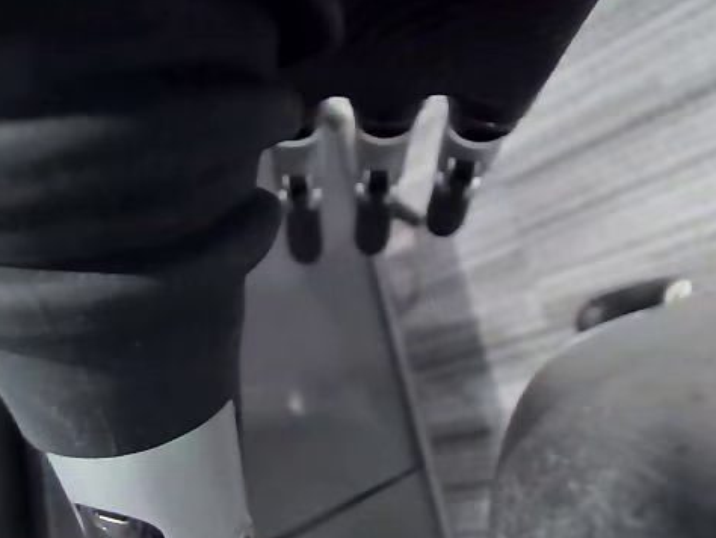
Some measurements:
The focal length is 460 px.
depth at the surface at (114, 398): 6.5 centimeters
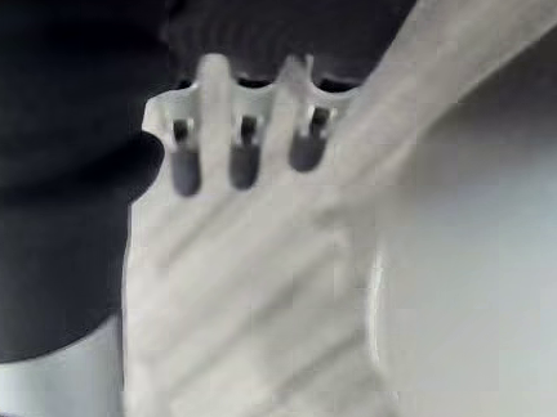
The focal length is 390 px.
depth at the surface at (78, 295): 5.9 centimeters
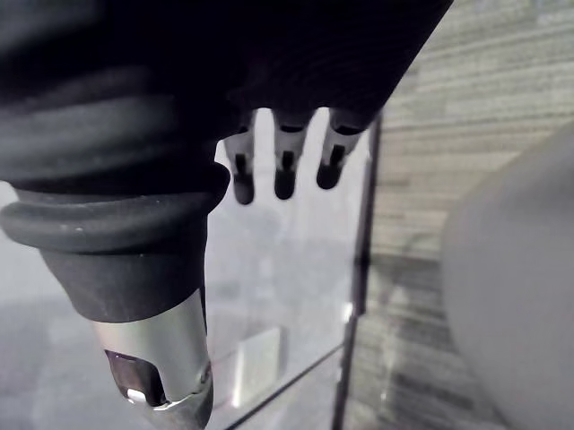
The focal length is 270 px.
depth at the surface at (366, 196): 66.4 centimeters
